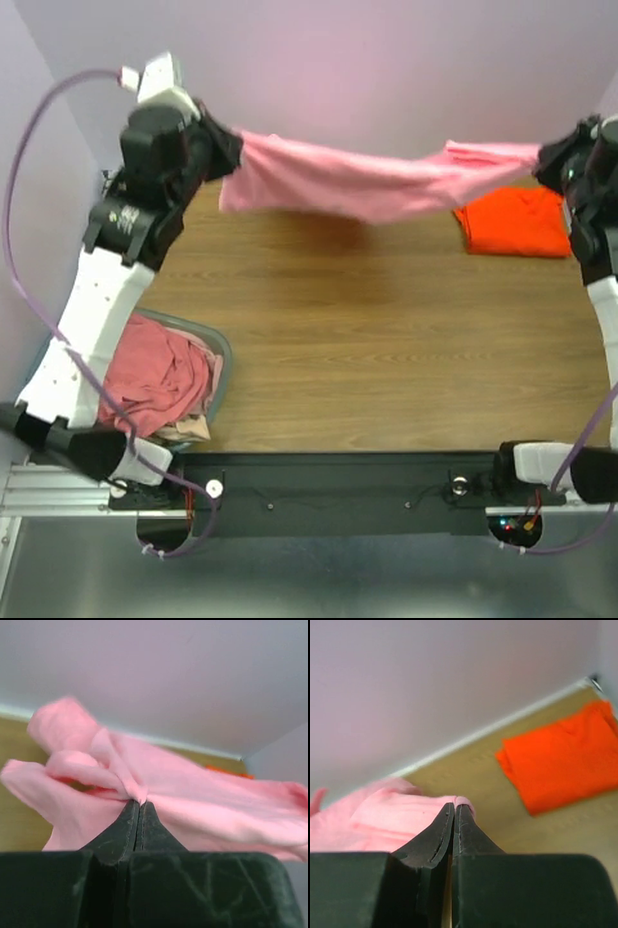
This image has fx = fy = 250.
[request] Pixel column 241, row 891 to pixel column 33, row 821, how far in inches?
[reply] 21.7
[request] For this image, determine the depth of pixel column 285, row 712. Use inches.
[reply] 29.1
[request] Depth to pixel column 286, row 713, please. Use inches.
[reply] 29.5
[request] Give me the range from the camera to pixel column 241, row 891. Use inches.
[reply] 1.2
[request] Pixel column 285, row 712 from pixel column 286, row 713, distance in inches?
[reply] 0.5
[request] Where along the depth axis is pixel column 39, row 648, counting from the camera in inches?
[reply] 18.1
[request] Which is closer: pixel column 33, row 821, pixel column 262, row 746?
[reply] pixel column 33, row 821
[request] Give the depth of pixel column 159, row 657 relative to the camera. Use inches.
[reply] 20.2
